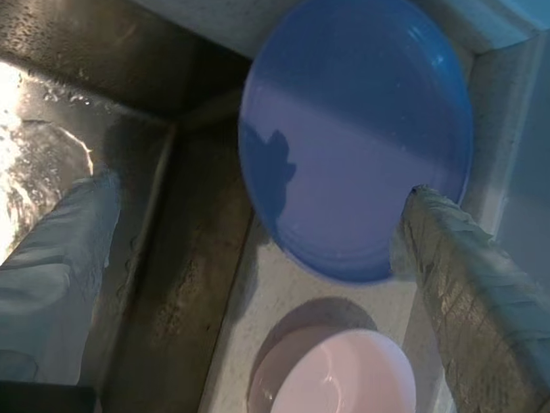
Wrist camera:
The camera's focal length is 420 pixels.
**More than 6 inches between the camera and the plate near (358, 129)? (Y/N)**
Y.

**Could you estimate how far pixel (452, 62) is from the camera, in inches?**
Pixel (452, 62) sits about 13.0 inches away.

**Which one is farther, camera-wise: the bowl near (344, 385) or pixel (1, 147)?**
Pixel (1, 147) is farther.

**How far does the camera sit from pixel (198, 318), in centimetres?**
Depth: 33.1 centimetres.

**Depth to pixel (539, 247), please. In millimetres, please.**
The depth is 323 millimetres.

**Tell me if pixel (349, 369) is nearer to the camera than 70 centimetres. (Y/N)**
Y.

